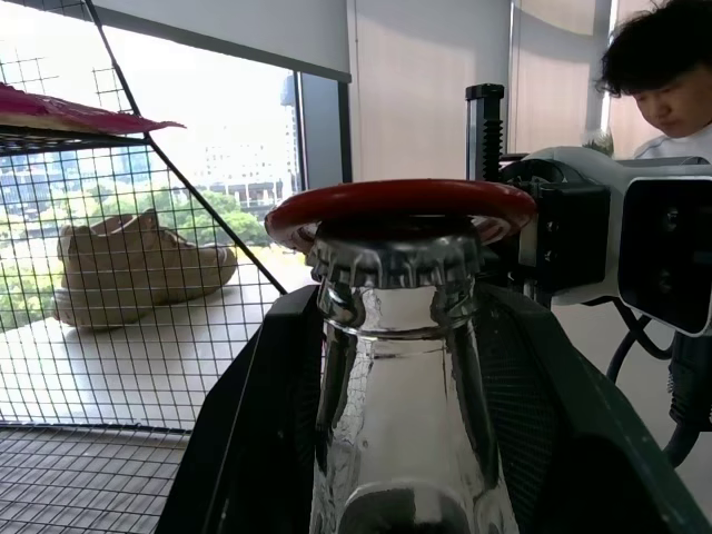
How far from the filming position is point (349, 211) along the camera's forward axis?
0.222 ft

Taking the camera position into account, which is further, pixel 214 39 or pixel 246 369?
pixel 214 39

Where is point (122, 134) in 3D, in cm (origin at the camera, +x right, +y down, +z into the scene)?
(-13.4, -7.7, 24.8)

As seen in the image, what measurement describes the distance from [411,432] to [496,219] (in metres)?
0.04

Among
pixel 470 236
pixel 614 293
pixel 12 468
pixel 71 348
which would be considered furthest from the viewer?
pixel 71 348

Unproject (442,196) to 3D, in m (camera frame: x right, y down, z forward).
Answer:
(0.013, -0.011, 0.065)

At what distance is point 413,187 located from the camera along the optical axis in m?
0.06

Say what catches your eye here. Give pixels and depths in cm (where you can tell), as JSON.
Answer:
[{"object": "ring", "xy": [401, 205]}, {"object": "crown cap", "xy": [392, 258], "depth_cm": 6.6}, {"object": "glass", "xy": [394, 378]}, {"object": "person", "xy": [668, 78], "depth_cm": 84.5}]

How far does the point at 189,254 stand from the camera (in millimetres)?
620

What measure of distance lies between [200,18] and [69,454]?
21.55 inches

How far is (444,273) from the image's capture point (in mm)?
69

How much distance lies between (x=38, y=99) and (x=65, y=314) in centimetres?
41.9

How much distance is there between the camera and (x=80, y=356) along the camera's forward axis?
0.43m

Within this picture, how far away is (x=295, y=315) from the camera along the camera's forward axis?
8.2 cm

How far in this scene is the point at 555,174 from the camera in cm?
16.7

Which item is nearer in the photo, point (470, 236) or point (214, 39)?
point (470, 236)

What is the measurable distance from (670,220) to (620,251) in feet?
0.07

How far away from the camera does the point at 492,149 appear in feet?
0.54
